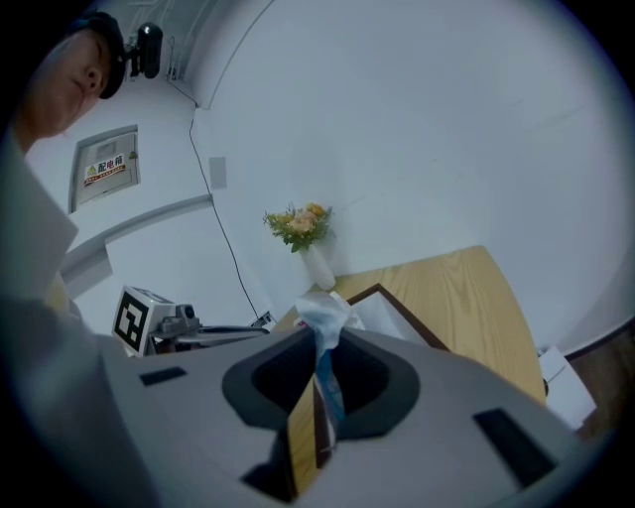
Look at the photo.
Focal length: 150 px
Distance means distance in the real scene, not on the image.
The direct distance between the spot at pixel (327, 359) and the spot at pixel (288, 239) works out to 44 centimeters.
The camera sees the spot at pixel (288, 239) at a depth of 50 centimeters.
The depth at the spot at pixel (346, 358) is 8 centimeters.
Of the spot at pixel (202, 241) and the spot at pixel (264, 186), the one nearer the lens is the spot at pixel (264, 186).
Along the camera's viewing axis, the spot at pixel (262, 153) is 56 centimeters out.
The camera is separated from the spot at pixel (327, 359) by 9 centimeters.
The spot at pixel (307, 351) sits 9 centimeters from the camera.
